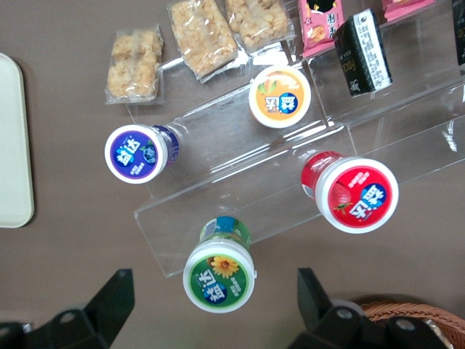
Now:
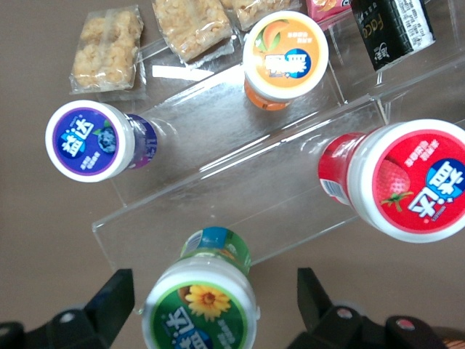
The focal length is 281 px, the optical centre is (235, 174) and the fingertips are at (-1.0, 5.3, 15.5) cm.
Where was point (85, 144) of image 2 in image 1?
[133, 157]
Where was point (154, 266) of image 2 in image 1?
[180, 243]
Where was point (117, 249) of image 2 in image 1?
[152, 230]
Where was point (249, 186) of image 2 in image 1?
[251, 186]
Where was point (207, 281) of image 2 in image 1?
[224, 254]
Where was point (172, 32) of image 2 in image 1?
[189, 52]
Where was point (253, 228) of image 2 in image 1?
[252, 217]
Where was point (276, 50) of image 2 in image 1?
[273, 93]
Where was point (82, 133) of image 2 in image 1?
[131, 149]
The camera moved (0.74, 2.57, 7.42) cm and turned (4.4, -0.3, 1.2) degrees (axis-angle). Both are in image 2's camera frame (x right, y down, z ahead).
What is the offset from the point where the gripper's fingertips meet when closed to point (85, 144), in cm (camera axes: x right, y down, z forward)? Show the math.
In image 1: (133, 157)
Lens distortion: small
Without the rotation = (133, 157) rotated by (-4.4, 0.3, -1.2) degrees = (135, 181)
Parallax in x = 135 - 85 = 50 px
Pixels from centre = 135 - 235 = -100 px
Depth = (focal length × move right - pixels from centre × move ahead) / parallax = (281 × 0.74 - (-100) × 7.42) / 50 = (207.94 - (-742)) / 50 = 949.94 / 50 = 19.0 cm
Right of the camera ≈ -10.3 cm
Down from the camera ≈ -2.1 cm
Offset = (right, down, depth) - fingertips = (-10.3, -2.1, 19.0) - (-1.0, 5.3, 15.5) = (-9.3, -7.4, 3.5) cm
Between the fingers? no
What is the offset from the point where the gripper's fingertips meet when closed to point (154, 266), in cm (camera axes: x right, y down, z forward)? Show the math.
In image 1: (180, 243)
Lens distortion: small
Without the rotation = (180, 243) rotated by (-4.4, 0.3, -1.2) degrees = (182, 267)
Parallax in x = 182 - 154 = 28 px
Pixels from centre = 182 - 235 = -53 px
Depth = (focal length × move right - pixels from centre × move ahead) / parallax = (281 × 0.74 - (-53) × 7.42) / 28 = (207.94 - (-393.26)) / 28 = 601.2 / 28 = 21.5 cm
Right of the camera = (x - centre x) × depth / focal length = (154 - 235) × 21.5 / 281 = -6.2 cm
Down from the camera = (y - centre y) × depth / focal length = (266 - 174) × 21.5 / 281 = 7.0 cm
Offset = (right, down, depth) - fingertips = (-6.2, 7.0, 21.5) - (-1.0, 5.3, 15.5) = (-5.2, 1.7, 6.0) cm
Between the fingers? no
